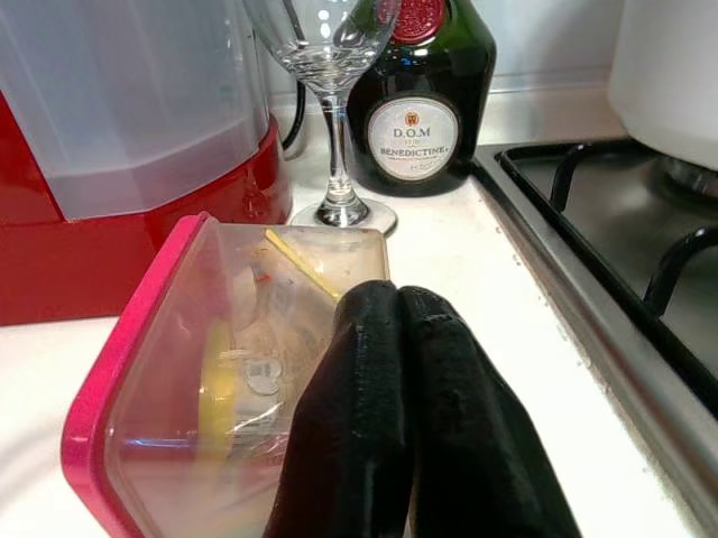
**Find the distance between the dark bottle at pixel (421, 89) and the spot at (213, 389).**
20.5 cm

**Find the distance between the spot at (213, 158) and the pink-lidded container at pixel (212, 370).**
11.2 cm

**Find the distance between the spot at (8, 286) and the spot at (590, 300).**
24.6 cm

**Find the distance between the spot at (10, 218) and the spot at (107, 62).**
7.5 cm

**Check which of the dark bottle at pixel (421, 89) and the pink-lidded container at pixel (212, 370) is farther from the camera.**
the dark bottle

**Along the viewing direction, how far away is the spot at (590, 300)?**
18.2 cm

